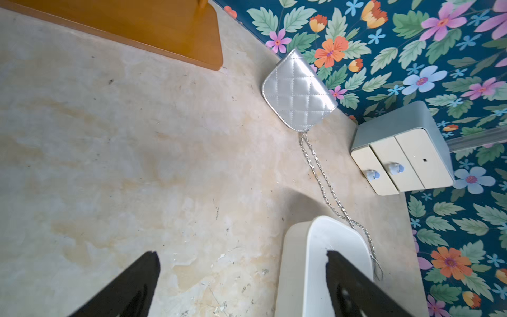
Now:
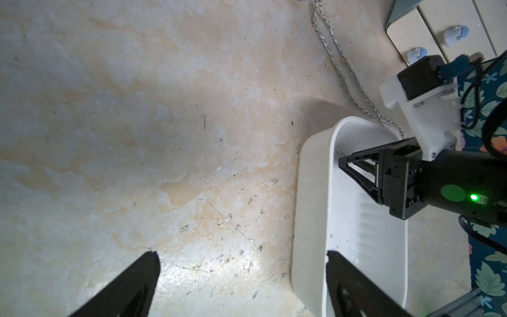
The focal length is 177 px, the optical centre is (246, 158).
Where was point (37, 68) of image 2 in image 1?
[110, 162]
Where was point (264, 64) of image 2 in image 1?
[265, 171]
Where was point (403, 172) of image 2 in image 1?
moved
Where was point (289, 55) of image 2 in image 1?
[283, 165]
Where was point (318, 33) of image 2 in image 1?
[304, 152]
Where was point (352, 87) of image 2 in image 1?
[328, 193]
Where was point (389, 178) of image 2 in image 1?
moved
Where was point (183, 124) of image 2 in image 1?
[201, 214]
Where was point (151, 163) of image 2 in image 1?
[170, 246]
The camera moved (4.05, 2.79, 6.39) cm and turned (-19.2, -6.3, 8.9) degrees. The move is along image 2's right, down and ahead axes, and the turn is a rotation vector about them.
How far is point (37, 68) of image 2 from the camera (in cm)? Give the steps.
In image 1: (110, 162)
Lens distortion: small
Corrected for the turn = (110, 162) rotated by (19.2, 6.3, -8.9) degrees = (133, 122)
Shift in x = 133 − 37 = 96 px
Pixels from centre = 133 − 246 = -113 px
Depth = (focal length × move right − pixels from centre × move ahead) / shift = (177 × 4.05 − (-113) × 6.39) / 96 = (716.85 − (-722.07)) / 96 = 1438.92 / 96 = 15.0 cm
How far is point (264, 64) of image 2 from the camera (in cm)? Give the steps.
In image 1: (265, 171)
Lens distortion: small, but non-square pixels can throw off triangulation
Depth by eye ≈ 24.5 cm
